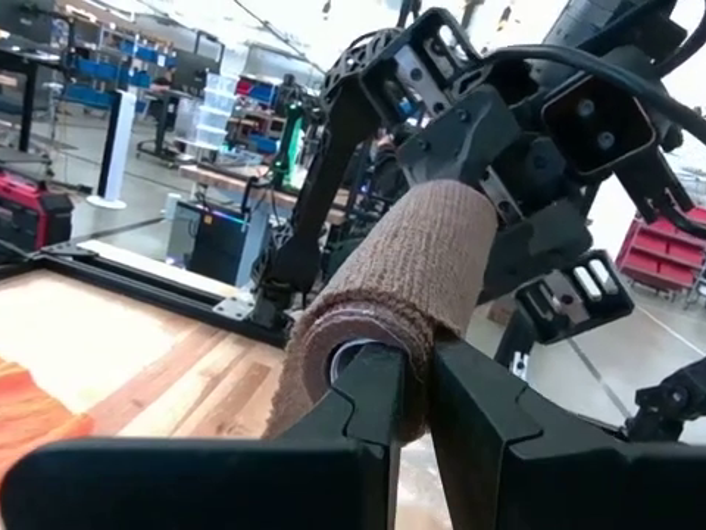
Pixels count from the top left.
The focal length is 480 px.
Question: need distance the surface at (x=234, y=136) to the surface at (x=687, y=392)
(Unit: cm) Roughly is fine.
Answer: 420 cm.

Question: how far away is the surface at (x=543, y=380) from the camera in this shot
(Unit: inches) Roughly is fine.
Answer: 118 in.

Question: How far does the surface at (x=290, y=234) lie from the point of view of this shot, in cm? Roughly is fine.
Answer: 68 cm.

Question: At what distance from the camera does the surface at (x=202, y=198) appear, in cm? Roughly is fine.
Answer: 264 cm.

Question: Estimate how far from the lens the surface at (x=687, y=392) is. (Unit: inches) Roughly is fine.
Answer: 25 in.

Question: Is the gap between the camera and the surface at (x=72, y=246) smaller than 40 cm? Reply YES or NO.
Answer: NO.

